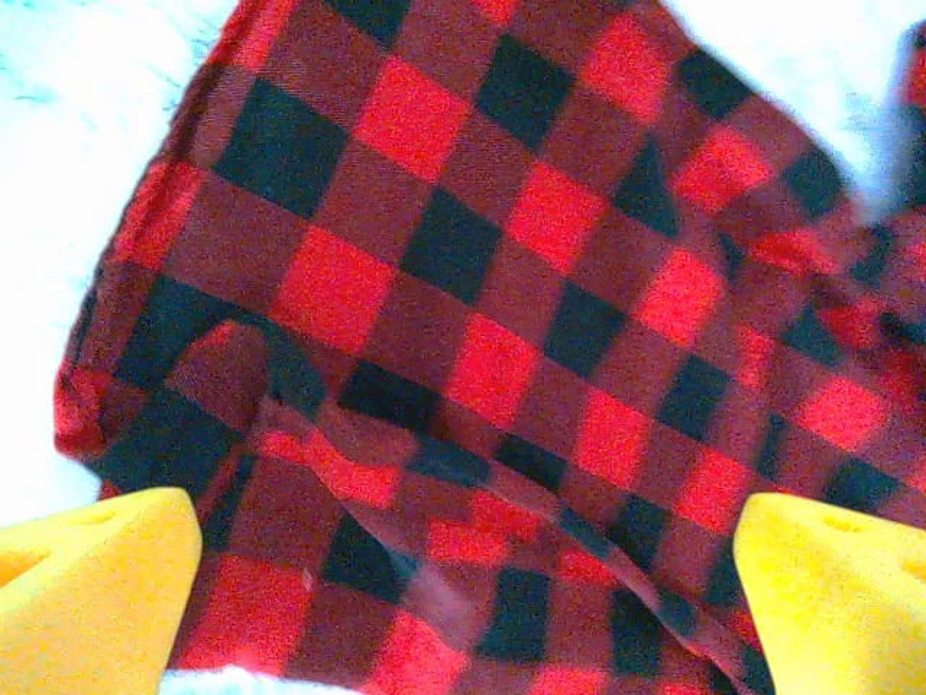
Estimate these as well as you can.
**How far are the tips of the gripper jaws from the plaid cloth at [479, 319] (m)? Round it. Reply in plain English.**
The gap from the gripper tips to the plaid cloth at [479, 319] is around 0.16m.

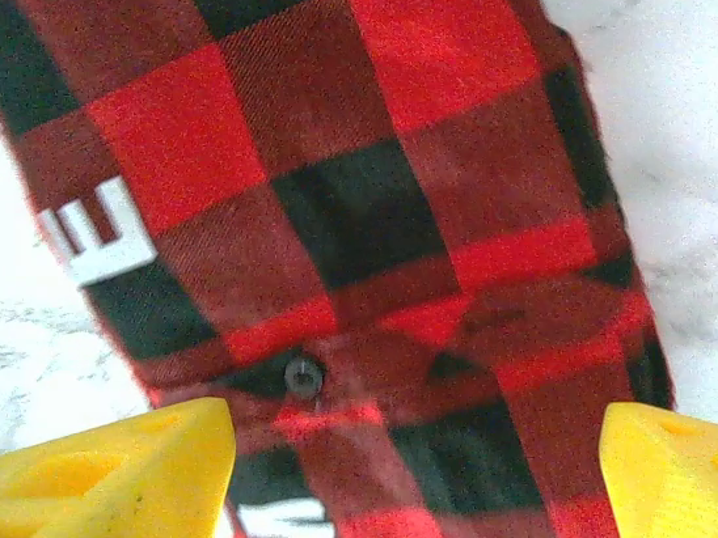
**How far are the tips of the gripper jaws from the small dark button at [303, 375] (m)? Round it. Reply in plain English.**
The gap from the gripper tips to the small dark button at [303, 375] is around 0.08m.

